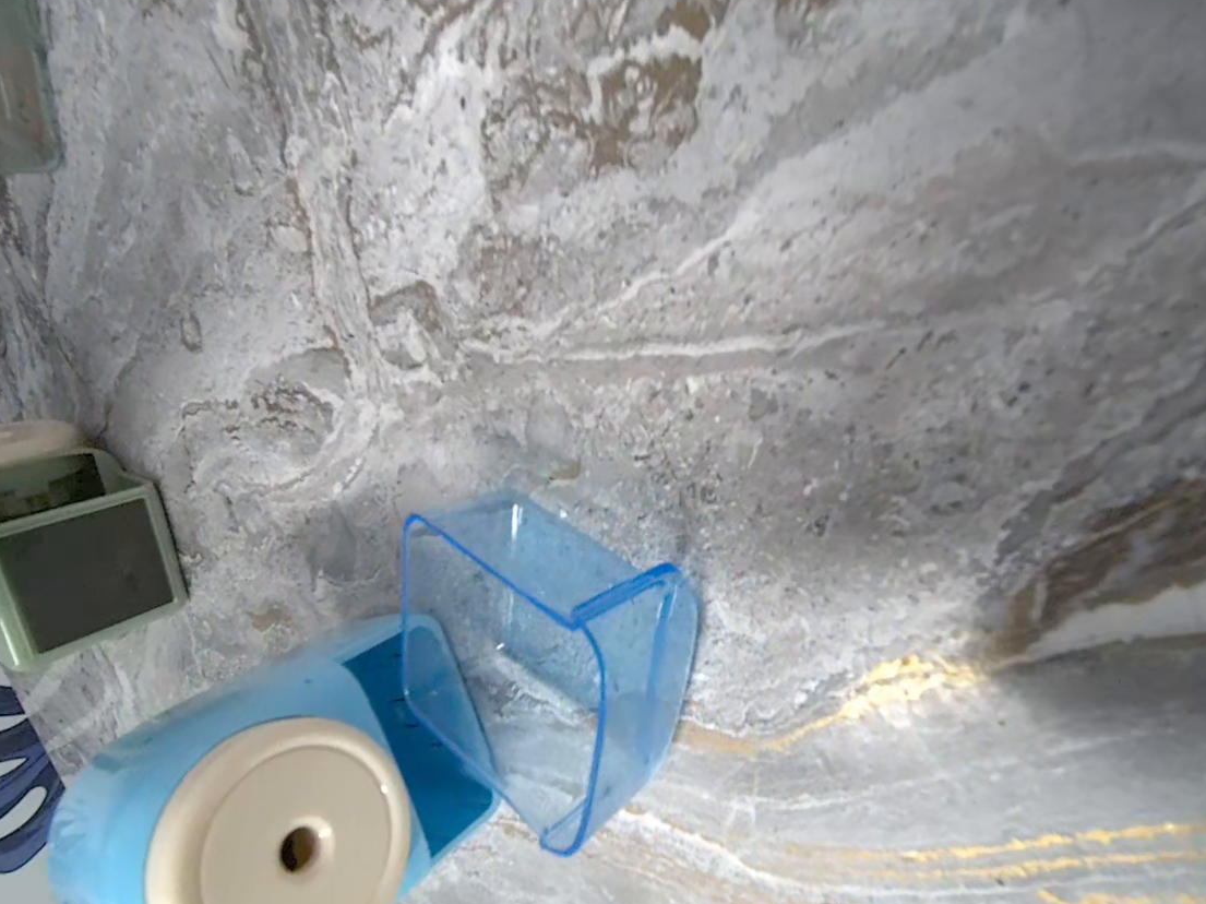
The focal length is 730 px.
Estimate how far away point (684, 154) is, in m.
0.125
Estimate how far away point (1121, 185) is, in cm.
9.3
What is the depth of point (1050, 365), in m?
0.104
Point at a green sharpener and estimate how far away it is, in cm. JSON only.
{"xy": [46, 536], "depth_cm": 24.4}
